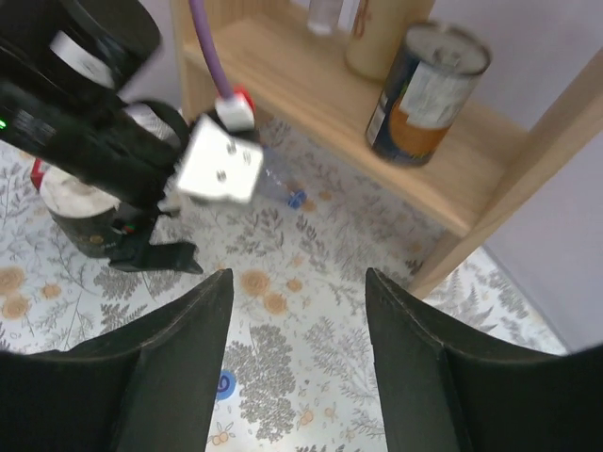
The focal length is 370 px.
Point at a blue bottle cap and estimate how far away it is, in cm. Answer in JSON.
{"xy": [227, 381], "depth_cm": 42.1}
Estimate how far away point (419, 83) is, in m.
0.29
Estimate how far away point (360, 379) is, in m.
0.45
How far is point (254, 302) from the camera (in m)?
0.49
